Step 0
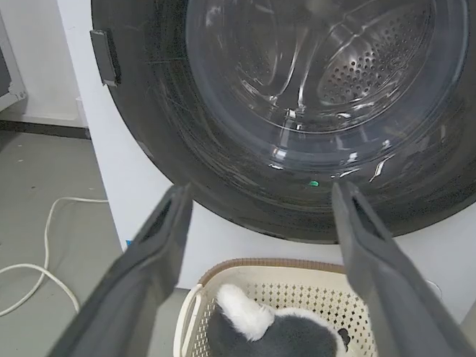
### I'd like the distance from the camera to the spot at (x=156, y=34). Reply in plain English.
Maybe 15.6 in.

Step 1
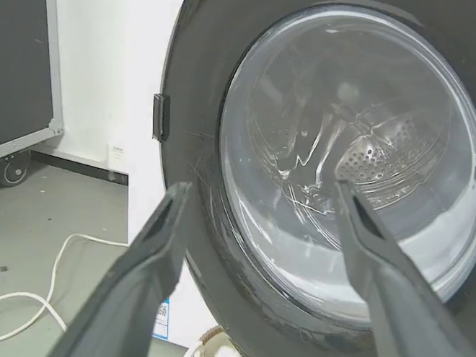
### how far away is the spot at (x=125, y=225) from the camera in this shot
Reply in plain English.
It's 41.5 in away.

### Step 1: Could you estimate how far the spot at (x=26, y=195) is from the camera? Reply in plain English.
I'd say 45.7 in.

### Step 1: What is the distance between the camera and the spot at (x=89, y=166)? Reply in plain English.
51.0 in, roughly.

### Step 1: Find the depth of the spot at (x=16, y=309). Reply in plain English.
Maybe 29.8 in.

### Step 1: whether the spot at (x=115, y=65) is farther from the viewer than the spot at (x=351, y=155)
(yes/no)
Yes

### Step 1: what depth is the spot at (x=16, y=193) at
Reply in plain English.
I'd say 45.8 in.

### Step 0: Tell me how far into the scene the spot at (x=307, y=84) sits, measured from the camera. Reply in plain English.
17.2 in or so.

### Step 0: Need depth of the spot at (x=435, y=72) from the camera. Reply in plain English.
14.8 in.

